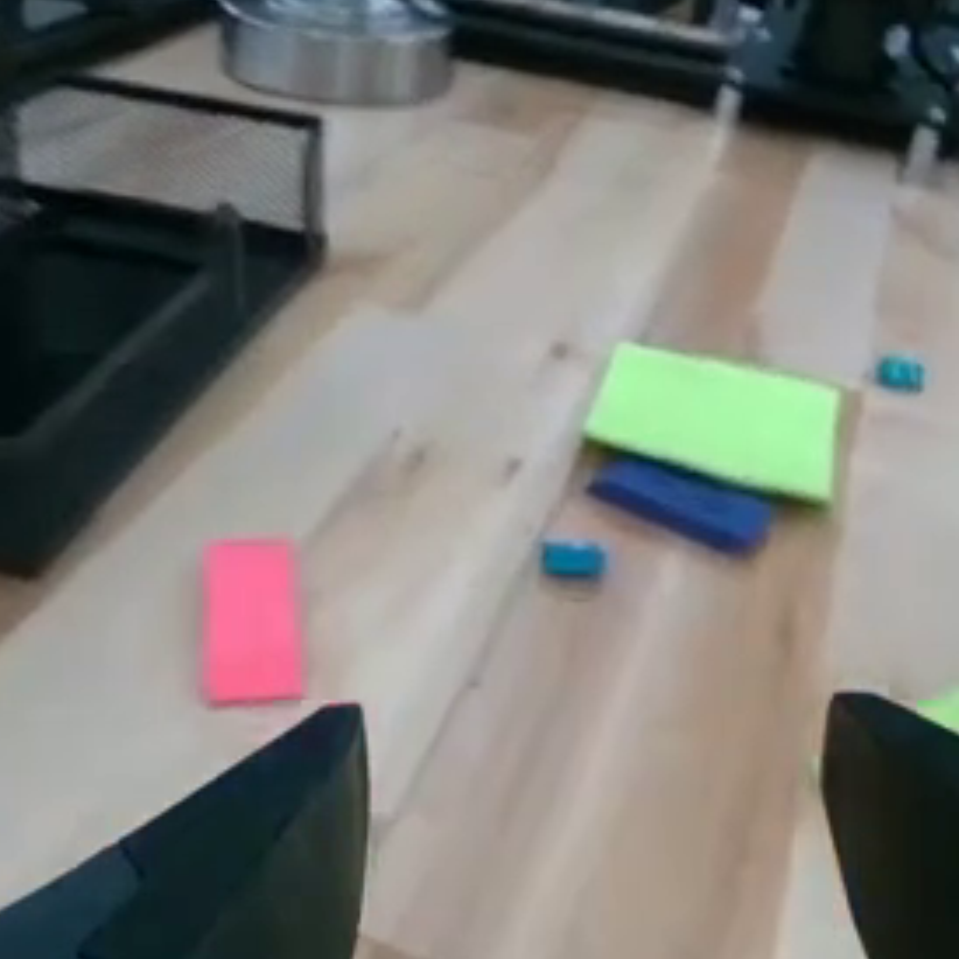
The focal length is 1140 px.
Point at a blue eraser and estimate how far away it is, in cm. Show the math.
Location: (656, 491)
Edges: (605, 470), (764, 533)
Apparent size = √((764 − 605)² + (533 − 470)²) = 171 px
Real size ≈ 4.8 cm
Distance from the camera = focal length × real size ÷ apparent size = 1140 × 4.8 ÷ 171 = 32.0 cm
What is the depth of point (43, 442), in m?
0.253
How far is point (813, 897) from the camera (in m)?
0.221
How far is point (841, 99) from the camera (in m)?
0.612
